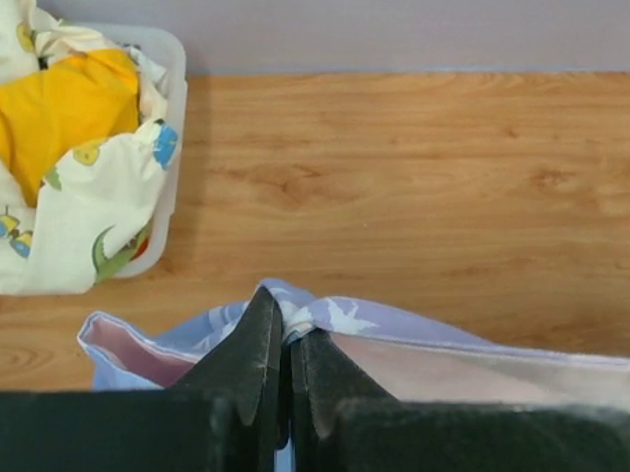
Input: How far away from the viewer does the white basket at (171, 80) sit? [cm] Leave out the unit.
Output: 53.5
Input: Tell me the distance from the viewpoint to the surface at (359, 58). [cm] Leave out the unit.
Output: 65.6
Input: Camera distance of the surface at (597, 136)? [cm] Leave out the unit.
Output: 68.6
